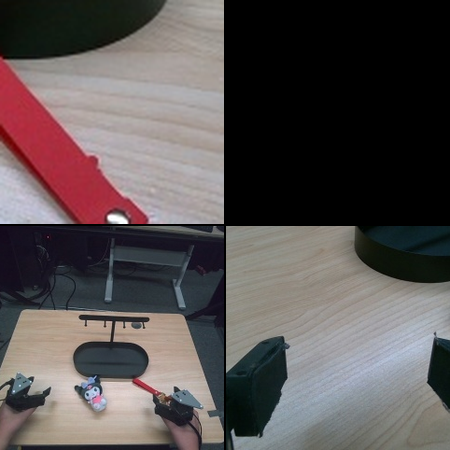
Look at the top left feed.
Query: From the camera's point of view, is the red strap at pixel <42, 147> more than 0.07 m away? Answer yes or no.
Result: yes
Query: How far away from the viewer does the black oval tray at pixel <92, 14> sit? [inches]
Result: 7.9 in or so.
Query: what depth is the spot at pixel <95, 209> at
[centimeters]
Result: That's 14.8 cm.
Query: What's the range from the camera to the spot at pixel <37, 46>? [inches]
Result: Estimated at 8.0 in.
